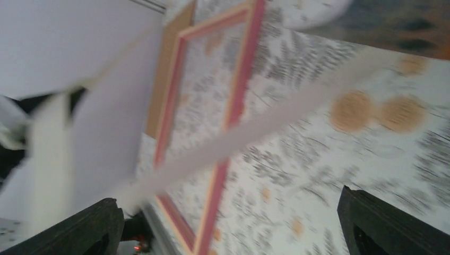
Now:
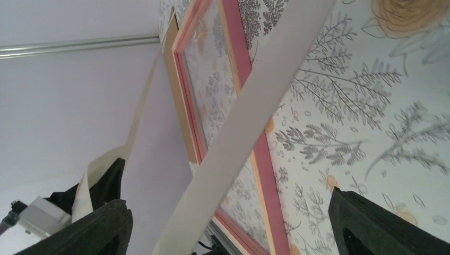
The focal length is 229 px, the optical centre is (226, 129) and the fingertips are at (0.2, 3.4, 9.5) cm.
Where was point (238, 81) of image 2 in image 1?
[231, 97]
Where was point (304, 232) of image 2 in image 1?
[231, 221]
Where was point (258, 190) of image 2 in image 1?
[210, 181]
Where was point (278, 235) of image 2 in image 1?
[210, 218]
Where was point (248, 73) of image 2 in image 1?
[241, 96]
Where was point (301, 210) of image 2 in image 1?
[236, 205]
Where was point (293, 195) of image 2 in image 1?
[234, 193]
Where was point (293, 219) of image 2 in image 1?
[226, 210]
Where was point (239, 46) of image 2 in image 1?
[244, 73]
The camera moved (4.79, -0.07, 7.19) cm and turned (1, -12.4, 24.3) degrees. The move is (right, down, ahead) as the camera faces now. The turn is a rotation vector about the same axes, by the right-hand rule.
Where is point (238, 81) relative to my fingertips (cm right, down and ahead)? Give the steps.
Same point in image 1: (231, 97)
Lens distortion: small
Without the rotation = (231, 97) rotated by (-1, 12.4, -24.3) degrees = (267, 91)
Disparity in x = 267 - 238 = 29 px
Pixels from centre = 267 - 226 = 41 px
Depth = (focal length * move right - pixels from centre * move ahead) / disparity = (229 * 4.79 - 41 * 7.19) / 29 = (1096.91 - 294.79) / 29 = 802.12 / 29 = 27.7 cm
Right of the camera = (x - centre x) * depth / focal length = (238 - 226) * 27.7 / 229 = 1.5 cm
Down from the camera = (y - centre y) * depth / focal length = (81 - 129) * 27.7 / 229 = -5.8 cm
Offset = (right, down, depth) - fingertips = (1.5, -5.8, 27.7) - (0.2, 3.4, 9.5) = (1.3, -9.2, 18.2) cm
Between the fingers? no
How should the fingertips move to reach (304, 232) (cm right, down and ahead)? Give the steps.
Same point in image 1: (231, 221)
Lens distortion: small
Without the rotation = (231, 221) rotated by (-1, 12.4, -24.3) degrees = (321, 209)
Disparity in y = 209 - 232 = -23 px
Pixels from centre = 209 - 129 = 80 px
Depth = (focal length * move down - pixels from centre * move ahead) / disparity = (229 * (-0.07) - 80 * 7.19) / (-23) = (-16.03 - 575.2) / (-23) = -591.23 / (-23) = 25.7 cm
Right of the camera: about 8.9 cm
Down from the camera: about 11.7 cm
Offset = (right, down, depth) - fingertips = (8.9, 11.7, 25.7) - (0.2, 3.4, 9.5) = (8.7, 8.3, 16.2) cm
Between the fingers? no
